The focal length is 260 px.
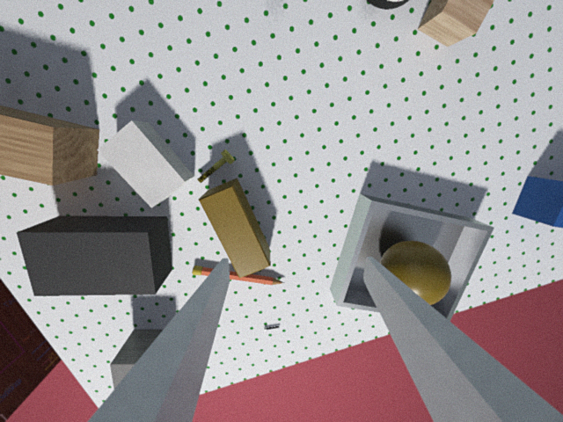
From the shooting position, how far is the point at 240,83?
24.1cm

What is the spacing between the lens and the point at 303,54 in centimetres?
23.7

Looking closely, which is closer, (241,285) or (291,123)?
(291,123)

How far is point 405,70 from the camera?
24.7 centimetres

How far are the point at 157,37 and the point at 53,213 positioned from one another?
0.666 ft

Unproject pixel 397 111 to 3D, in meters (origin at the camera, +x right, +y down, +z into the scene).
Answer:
(0.116, -0.100, 0.257)

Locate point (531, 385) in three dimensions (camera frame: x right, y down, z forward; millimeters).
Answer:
(1473, 1028, 1507)

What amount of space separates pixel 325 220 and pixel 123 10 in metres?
0.267

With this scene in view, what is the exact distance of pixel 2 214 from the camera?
26.0 cm

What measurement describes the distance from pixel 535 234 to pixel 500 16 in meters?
0.242

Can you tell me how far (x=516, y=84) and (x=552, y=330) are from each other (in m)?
1.860

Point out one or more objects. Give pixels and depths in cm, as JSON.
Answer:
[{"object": "block", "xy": [237, 228], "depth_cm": 23.5}, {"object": "tray", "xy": [402, 229], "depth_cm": 29.0}, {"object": "ball", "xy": [420, 269], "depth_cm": 23.8}, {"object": "pencil", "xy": [233, 276], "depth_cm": 28.6}, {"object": "bolt", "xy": [217, 165], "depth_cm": 25.0}]

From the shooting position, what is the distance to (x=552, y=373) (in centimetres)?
149.0

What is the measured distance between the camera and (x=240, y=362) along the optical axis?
33.1 cm

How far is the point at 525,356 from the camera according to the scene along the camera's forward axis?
4.722ft

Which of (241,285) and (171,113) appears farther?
(241,285)

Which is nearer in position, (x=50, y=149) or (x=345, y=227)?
(x=50, y=149)

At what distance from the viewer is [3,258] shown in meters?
0.273
